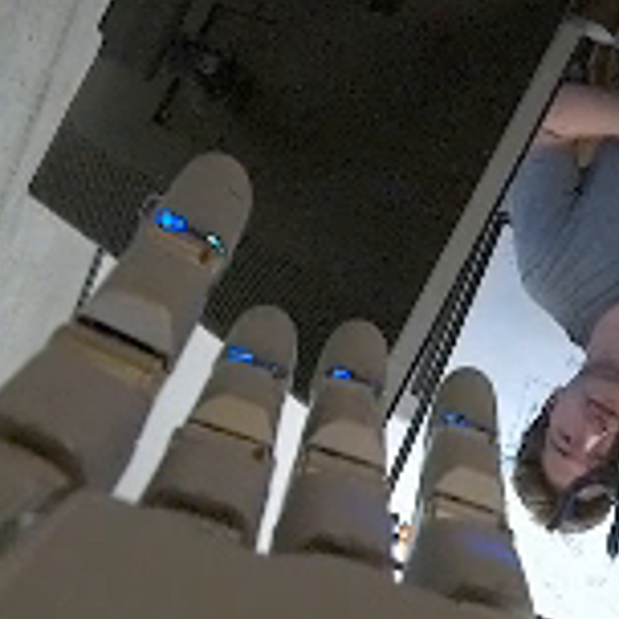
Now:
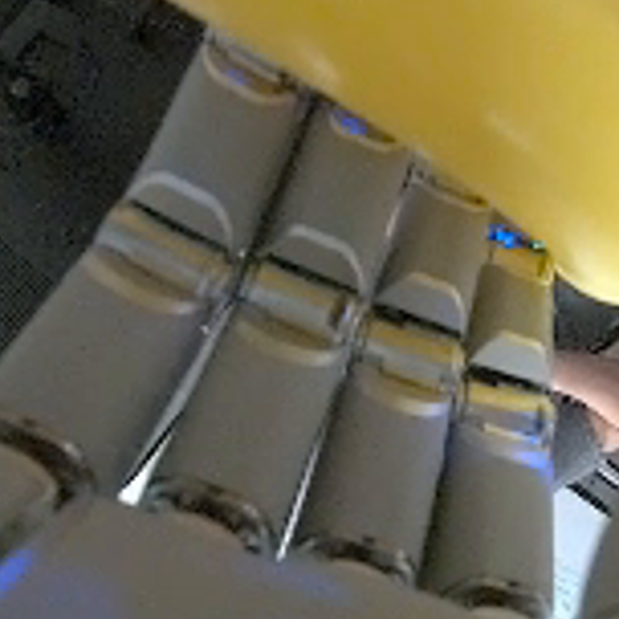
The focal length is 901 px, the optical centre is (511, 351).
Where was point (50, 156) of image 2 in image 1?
[244, 128]
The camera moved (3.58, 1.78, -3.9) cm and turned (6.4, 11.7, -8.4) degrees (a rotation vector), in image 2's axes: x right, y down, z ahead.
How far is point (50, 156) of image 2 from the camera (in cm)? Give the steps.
Match in image 1: (244, 128)
Lens distortion: small, but non-square pixels can throw off triangulation
Depth by eye ≈ 77.5 cm
